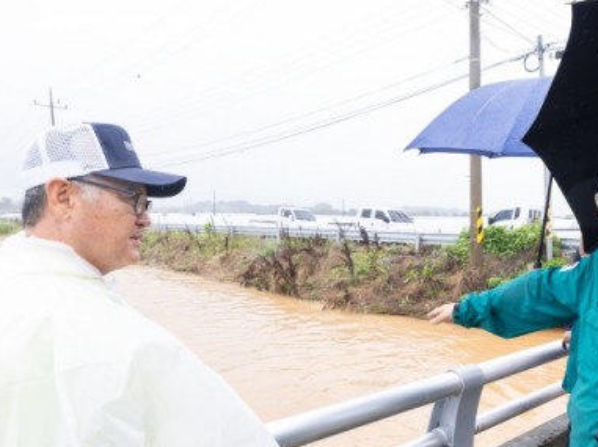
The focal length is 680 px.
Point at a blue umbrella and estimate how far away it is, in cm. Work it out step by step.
Position in the image: (490, 126)
Endpoints: (404, 149), (536, 118)
Apparent size = √((536 - 404)² + (149 - 118)²) = 136 px
True size ≈ 56.1 cm
Distance = focal length × true size / apparent size = 680 × 56.1 / 136 = 280.5 cm
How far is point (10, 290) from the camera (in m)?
0.879
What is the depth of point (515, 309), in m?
1.418
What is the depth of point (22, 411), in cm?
82.9
